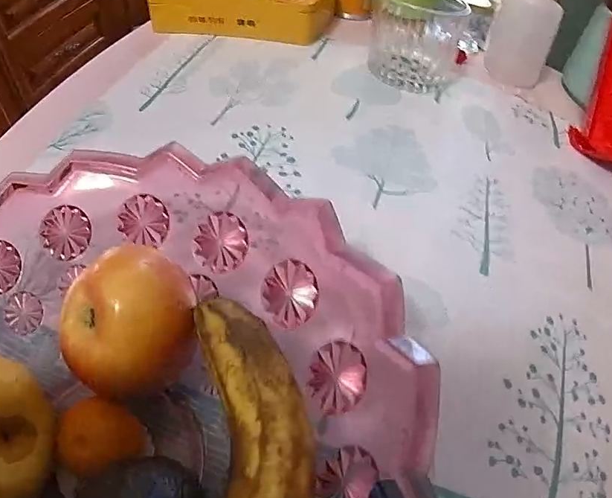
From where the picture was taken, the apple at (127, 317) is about 158 mm away.
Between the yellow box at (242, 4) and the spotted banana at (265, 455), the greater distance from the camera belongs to the yellow box.
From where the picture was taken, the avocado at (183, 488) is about 137 mm away.
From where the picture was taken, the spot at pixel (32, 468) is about 144 mm away.
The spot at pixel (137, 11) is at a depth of 1390 mm.
